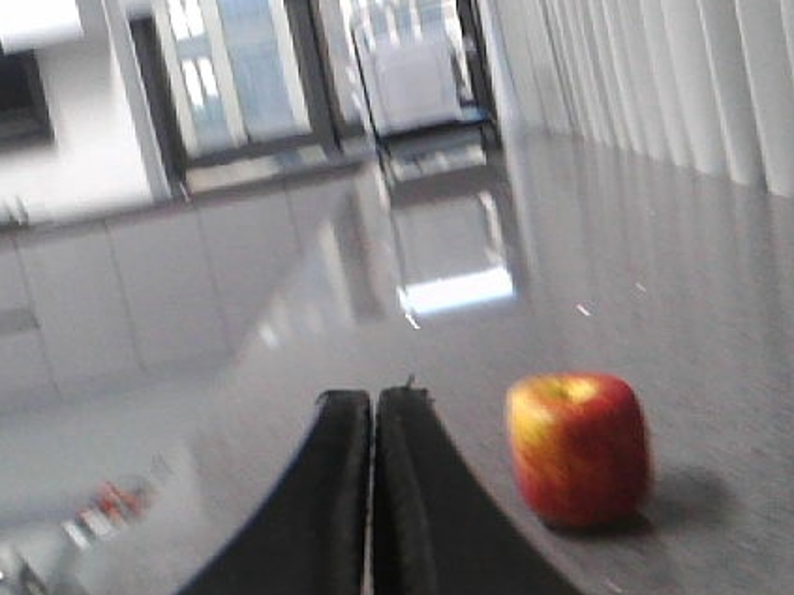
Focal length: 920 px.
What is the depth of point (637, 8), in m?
1.68
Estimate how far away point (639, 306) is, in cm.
81.5
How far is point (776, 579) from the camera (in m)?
0.38
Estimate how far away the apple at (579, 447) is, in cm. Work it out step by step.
Physical span: about 7.4 cm
Edge pixels: (568, 374), (591, 524)
Span in the image = sqrt((591 - 568)^2 + (524 - 374)^2) = 152 px
Distance from the camera = focal length * physical span / span in the image = 920 * 7.4 / 152 = 44.8 cm
